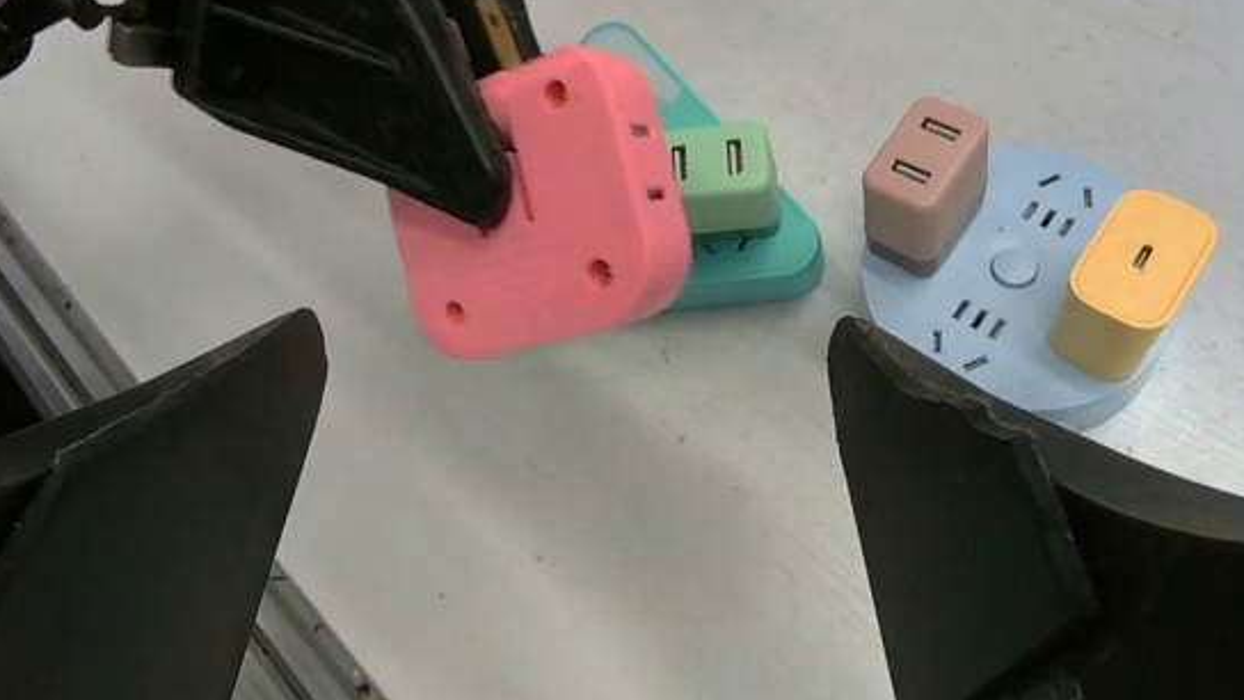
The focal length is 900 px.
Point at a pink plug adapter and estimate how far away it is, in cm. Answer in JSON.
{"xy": [588, 255], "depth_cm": 17.2}
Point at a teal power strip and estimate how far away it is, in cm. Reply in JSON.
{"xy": [739, 271], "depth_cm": 32.1}
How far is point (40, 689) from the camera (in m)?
0.077
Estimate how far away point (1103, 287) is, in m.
0.246
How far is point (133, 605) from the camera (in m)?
0.091
